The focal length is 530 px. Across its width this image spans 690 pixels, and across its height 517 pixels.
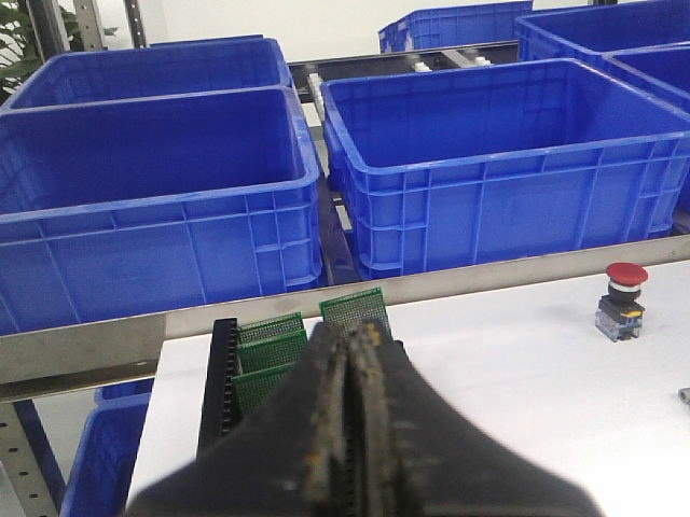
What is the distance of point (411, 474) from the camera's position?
0.061 metres

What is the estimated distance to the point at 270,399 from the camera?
86 mm

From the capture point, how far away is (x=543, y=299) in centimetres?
62.7

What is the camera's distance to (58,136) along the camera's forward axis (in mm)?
784

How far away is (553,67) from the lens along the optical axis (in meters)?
0.855

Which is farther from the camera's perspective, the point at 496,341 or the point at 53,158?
the point at 53,158

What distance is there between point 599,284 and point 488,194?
0.184 meters

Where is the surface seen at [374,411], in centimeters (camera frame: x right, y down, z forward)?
(0.5, 2.8, 8.5)

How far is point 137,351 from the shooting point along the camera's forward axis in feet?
2.060

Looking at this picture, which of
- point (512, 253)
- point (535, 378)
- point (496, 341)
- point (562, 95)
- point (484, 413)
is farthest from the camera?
point (562, 95)

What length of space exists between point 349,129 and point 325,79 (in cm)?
61.7

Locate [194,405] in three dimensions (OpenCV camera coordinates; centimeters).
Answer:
(-14.6, 16.6, 51.4)

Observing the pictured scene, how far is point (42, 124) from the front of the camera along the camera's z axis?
2.528ft

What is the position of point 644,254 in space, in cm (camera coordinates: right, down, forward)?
(38.2, 2.6, 68.3)

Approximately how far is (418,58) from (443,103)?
660 millimetres

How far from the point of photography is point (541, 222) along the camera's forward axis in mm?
647

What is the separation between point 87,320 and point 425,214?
403mm

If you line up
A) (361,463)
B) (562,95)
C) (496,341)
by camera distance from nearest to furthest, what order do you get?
(361,463)
(496,341)
(562,95)

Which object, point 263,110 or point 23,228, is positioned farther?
point 263,110

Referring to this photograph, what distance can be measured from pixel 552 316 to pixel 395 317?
6.93 inches

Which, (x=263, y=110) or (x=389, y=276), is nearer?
(x=389, y=276)

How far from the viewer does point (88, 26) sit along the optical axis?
4.693 feet

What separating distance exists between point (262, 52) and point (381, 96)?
1.168 ft
